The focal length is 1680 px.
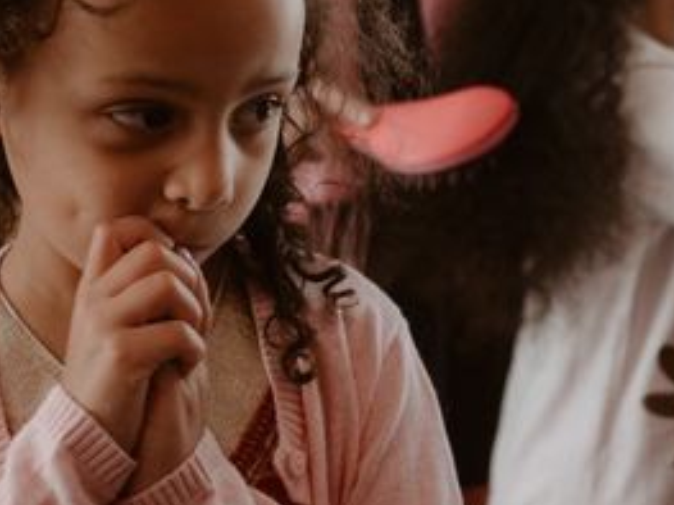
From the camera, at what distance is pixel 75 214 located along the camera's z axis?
770mm

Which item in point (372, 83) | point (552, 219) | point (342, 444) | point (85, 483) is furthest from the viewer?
point (552, 219)

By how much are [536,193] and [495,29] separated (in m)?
0.16

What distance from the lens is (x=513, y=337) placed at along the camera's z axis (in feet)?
5.54

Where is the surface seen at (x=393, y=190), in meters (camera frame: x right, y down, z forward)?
(0.05, -0.05, 1.46)

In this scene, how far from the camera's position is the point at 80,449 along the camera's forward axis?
73 centimetres

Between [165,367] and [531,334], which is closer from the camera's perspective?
[165,367]

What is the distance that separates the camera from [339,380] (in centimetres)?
87

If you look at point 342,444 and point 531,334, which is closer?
point 342,444

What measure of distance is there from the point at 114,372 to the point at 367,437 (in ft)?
0.61

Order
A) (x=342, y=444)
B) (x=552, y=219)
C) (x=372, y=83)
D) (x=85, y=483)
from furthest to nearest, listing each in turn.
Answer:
(x=552, y=219) > (x=372, y=83) > (x=342, y=444) > (x=85, y=483)

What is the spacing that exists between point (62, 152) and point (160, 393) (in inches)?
4.7

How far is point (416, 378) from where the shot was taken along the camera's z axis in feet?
2.95

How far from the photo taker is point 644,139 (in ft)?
4.93

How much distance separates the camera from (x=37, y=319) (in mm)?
837

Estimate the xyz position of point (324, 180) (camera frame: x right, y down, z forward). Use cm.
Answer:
(-1, -5, 121)

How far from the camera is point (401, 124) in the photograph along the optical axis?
1384 mm

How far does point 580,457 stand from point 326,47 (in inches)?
25.2

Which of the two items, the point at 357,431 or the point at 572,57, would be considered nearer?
the point at 357,431

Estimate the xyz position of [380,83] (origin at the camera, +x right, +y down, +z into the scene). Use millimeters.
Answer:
(31, -121, 1196)

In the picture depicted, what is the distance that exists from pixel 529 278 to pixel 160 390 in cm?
83

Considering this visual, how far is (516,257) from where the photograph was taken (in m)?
1.54

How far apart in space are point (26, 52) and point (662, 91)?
0.84 m
